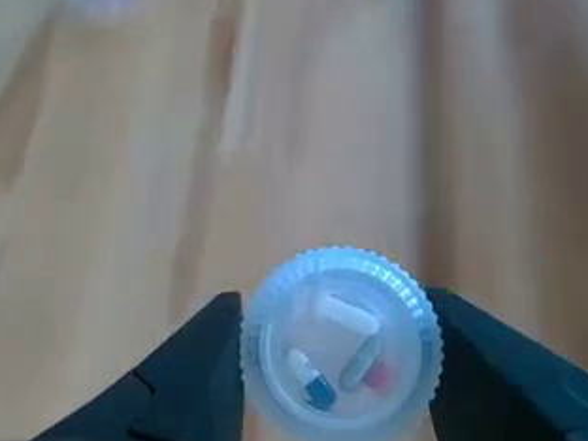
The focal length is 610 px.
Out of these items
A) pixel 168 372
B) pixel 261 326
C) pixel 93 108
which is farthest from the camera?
pixel 93 108

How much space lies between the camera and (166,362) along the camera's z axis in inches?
3.00

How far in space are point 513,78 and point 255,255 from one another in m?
0.148

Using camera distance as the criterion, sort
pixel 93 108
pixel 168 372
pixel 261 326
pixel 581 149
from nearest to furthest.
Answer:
pixel 168 372
pixel 261 326
pixel 581 149
pixel 93 108

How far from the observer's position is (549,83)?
0.938ft

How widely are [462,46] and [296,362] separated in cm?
24.7

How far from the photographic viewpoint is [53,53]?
0.317 m

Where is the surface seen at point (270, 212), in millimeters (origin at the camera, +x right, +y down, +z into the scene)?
(-10, -4, 264)

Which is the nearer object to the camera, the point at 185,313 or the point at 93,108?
the point at 185,313

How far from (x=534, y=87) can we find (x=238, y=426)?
244 millimetres

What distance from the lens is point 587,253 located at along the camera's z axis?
0.246 m

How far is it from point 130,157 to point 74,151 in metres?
0.028

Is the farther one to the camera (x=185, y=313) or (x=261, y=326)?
(x=185, y=313)

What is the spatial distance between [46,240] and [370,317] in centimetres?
21.0

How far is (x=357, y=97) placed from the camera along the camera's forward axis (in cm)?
29.0

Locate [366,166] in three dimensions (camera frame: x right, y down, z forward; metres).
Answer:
(0.032, -0.024, 0.271)

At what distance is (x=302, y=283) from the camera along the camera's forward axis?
0.094 m

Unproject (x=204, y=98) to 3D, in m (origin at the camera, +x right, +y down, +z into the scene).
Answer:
(-0.044, -0.059, 0.295)

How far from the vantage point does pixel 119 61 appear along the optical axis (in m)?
0.311

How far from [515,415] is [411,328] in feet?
0.082

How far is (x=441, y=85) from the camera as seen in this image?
0.290 m

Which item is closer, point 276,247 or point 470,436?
point 470,436

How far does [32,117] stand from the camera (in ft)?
0.975
